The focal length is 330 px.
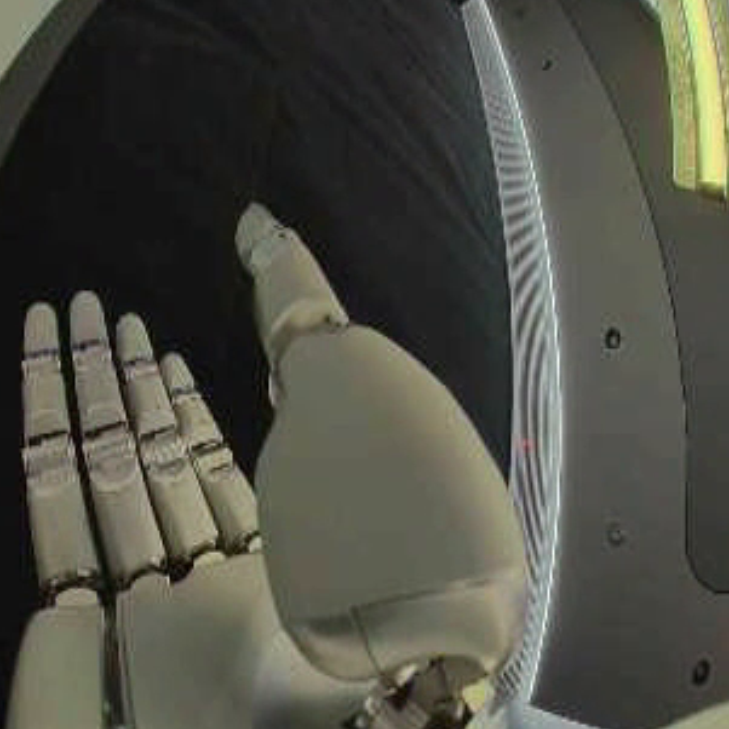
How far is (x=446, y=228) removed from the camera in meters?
1.127

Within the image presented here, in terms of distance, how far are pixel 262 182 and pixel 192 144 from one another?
0.170 m

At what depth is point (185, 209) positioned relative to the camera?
0.525 metres

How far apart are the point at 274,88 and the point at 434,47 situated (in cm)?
122.2

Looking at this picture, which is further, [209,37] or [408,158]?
[408,158]

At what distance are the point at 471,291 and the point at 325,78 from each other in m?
0.750

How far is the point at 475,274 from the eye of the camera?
3.982 feet

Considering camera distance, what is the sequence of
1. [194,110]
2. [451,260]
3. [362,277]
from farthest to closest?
[451,260] > [362,277] > [194,110]

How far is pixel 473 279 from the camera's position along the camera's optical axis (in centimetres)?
119.4

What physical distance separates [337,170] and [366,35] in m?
0.659

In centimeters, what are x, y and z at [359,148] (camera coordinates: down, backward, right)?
(-50.5, -89.2, 0.5)

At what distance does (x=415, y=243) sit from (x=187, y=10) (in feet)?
2.741

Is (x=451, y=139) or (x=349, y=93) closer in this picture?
(x=349, y=93)

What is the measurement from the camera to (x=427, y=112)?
1206 mm

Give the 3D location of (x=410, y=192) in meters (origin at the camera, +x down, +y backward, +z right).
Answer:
(-0.440, -1.017, 0.163)

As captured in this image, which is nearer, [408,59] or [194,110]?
[194,110]

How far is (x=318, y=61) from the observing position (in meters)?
0.842

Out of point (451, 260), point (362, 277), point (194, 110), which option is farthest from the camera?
point (451, 260)

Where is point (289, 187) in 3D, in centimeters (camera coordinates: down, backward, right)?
(-33.1, -70.5, -16.3)

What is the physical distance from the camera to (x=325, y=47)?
34.54 inches

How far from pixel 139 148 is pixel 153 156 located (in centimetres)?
3.2

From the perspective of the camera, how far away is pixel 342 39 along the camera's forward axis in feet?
3.089

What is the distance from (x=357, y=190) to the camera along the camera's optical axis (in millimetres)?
856
